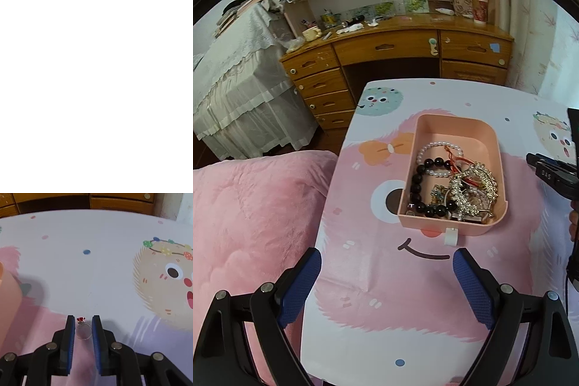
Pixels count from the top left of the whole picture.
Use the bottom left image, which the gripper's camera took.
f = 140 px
<question>distance camera the red stone at pixel (82, 330)
[a] 13.4 centimetres
[b] 27.2 centimetres
[c] 55.2 centimetres
[d] 112.1 centimetres</question>
<answer>[a] 13.4 centimetres</answer>
<question>Please tell me the depth of the surface at (64, 330) as seen from the camera.
[a] 9.4 centimetres
[b] 16.6 centimetres</question>
<answer>[a] 9.4 centimetres</answer>
<question>Camera distance of the surface at (11, 214)?
[a] 138.7 centimetres
[b] 270.0 centimetres
[c] 71.3 centimetres
[d] 525.5 centimetres</question>
<answer>[c] 71.3 centimetres</answer>
<question>How do the surface at (153, 340) and the surface at (37, 219) compare, which is closer to the camera?
[a] the surface at (153, 340)
[b] the surface at (37, 219)</question>
<answer>[a] the surface at (153, 340)</answer>
<question>How far is the surface at (69, 227) from me, looking through this camera?
[a] 23.3 centimetres
[b] 69.0 centimetres
[c] 48.1 centimetres
[d] 33.5 centimetres</question>
<answer>[a] 23.3 centimetres</answer>
